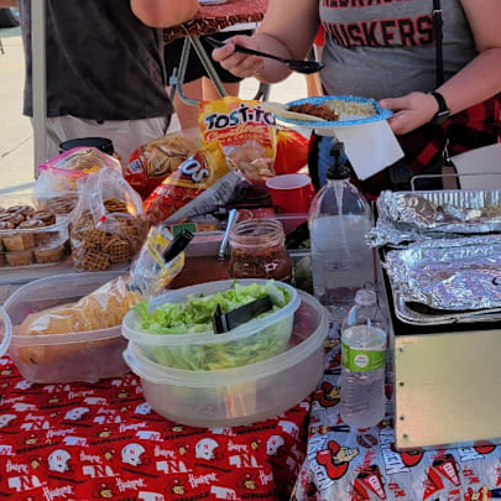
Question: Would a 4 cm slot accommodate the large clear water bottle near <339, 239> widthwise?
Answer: Nope

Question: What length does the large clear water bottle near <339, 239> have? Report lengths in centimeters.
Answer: 29 cm

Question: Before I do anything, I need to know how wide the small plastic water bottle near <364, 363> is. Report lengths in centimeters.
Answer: 6 cm

